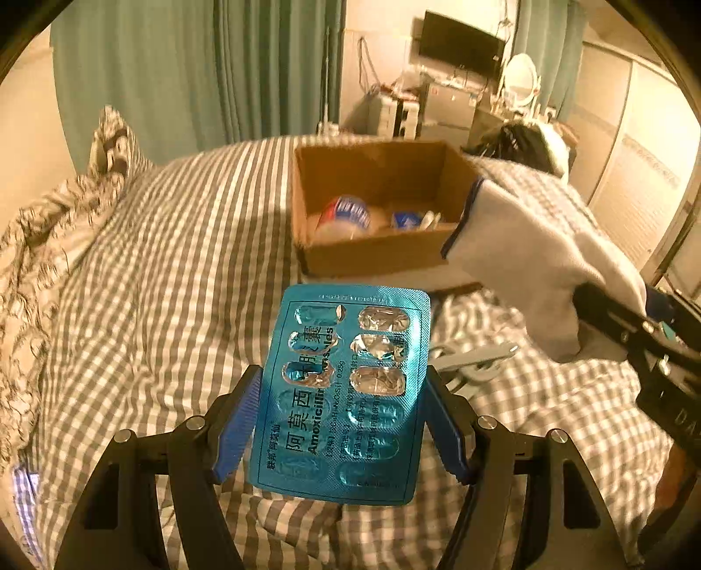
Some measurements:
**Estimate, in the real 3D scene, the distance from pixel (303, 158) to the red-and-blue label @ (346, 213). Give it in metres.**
0.106 m

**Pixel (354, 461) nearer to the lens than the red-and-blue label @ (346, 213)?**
yes

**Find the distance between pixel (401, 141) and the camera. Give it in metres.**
0.307 m

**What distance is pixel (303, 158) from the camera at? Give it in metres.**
0.307 m

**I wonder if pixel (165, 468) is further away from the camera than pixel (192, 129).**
no

